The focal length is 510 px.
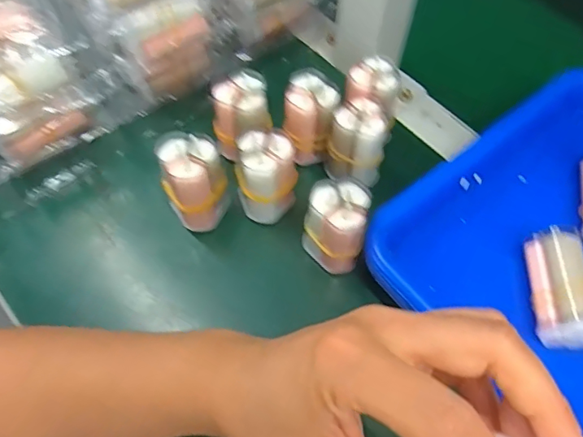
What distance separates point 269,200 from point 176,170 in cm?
6.3

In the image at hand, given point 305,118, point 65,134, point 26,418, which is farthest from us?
point 65,134

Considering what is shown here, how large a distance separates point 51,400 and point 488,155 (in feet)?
0.984

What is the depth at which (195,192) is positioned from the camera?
0.310 m

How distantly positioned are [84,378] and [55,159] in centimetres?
17.6

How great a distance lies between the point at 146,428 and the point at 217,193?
145mm

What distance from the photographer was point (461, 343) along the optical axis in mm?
168

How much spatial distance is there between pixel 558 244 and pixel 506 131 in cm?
9.4

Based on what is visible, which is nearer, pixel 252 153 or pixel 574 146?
pixel 252 153

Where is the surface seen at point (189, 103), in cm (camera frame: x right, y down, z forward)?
(-7.7, -8.7, 38.6)

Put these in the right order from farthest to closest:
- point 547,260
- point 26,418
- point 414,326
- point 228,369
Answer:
point 547,260
point 26,418
point 228,369
point 414,326

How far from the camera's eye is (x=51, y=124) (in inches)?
14.28

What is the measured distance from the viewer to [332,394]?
165 mm

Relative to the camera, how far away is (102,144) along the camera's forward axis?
37.4cm

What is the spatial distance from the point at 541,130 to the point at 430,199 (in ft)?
0.352

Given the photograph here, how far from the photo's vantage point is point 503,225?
0.348m

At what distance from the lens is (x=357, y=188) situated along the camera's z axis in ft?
0.975

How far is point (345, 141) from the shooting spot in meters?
0.329

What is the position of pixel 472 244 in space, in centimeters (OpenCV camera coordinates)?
(12.3, 1.8, 33.8)

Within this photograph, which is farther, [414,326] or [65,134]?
[65,134]

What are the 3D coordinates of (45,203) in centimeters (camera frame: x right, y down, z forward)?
(-17.1, -1.1, 36.3)

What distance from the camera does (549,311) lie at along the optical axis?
28.7 cm

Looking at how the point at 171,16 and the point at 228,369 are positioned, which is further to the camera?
the point at 171,16
